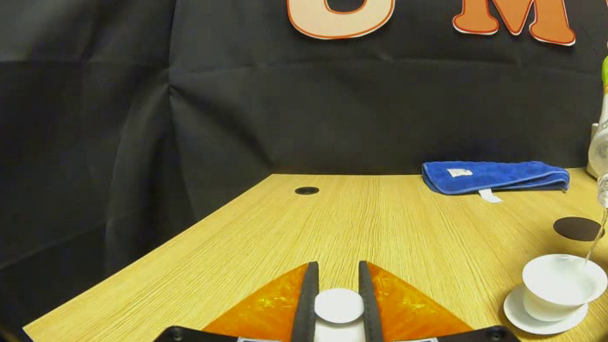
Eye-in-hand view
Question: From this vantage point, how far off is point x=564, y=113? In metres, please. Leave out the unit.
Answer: 0.467

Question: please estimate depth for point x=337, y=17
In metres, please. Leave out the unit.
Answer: 0.576

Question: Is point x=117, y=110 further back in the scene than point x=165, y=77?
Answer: nope

